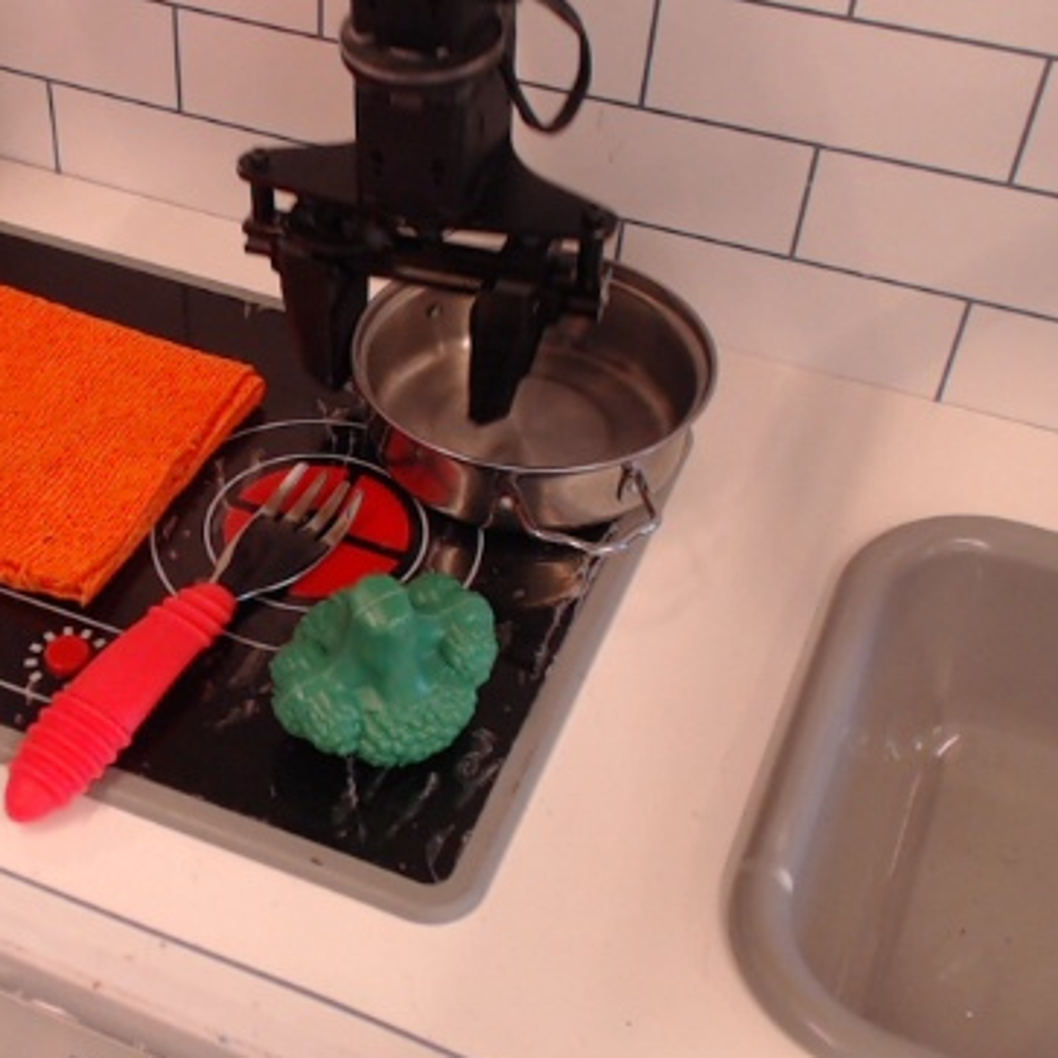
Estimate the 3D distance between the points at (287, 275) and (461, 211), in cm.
5.5
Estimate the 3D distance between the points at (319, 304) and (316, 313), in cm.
0.4
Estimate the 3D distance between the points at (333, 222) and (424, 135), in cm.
5.3
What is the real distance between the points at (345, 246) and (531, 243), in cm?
5.1
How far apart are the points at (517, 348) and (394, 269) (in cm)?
4.0
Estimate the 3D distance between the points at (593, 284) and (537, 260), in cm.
1.6
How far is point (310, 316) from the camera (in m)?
0.491
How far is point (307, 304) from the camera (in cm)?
48.8
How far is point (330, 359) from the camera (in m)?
0.502
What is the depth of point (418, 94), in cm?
42.2
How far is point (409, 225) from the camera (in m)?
0.456
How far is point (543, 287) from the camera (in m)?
0.464
